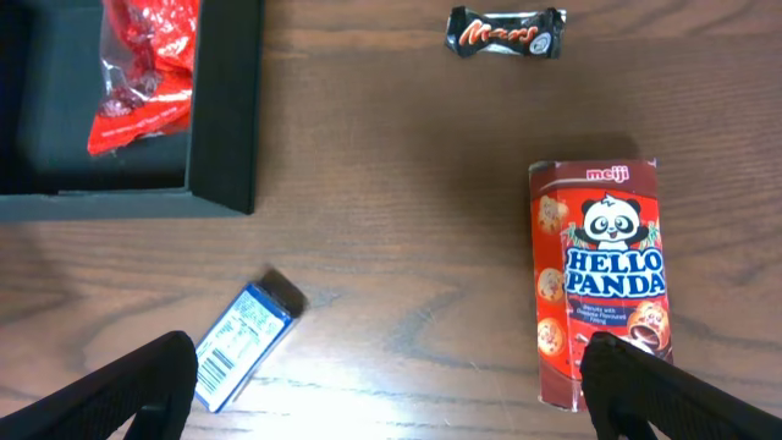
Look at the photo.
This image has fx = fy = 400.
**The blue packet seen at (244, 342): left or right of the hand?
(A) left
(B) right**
(A)

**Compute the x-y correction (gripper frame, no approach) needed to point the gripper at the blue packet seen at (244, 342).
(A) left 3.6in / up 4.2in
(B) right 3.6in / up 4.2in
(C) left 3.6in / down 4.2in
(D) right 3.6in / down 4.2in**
(C)

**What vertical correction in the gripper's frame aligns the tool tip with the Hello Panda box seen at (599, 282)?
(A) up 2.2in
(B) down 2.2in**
(B)

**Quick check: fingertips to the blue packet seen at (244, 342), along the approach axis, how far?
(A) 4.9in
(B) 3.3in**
(A)

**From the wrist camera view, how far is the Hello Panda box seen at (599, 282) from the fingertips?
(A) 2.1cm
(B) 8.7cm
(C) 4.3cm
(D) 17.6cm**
(D)

